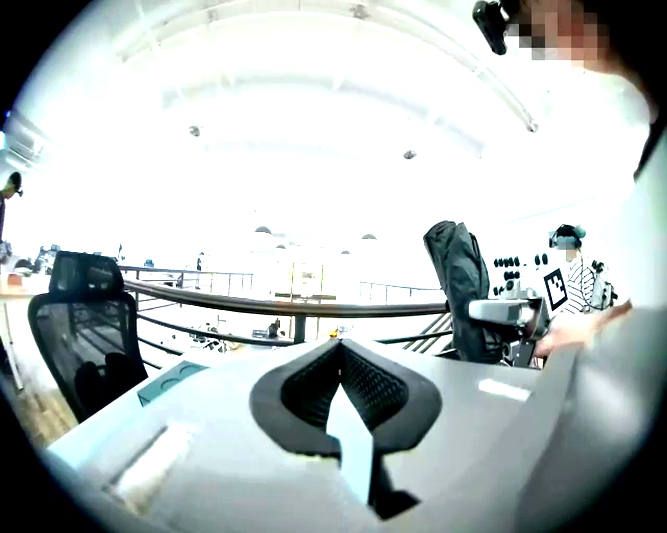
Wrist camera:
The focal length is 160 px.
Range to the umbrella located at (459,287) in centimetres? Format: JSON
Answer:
{"answer_cm": 19}
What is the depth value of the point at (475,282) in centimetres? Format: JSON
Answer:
{"answer_cm": 18}
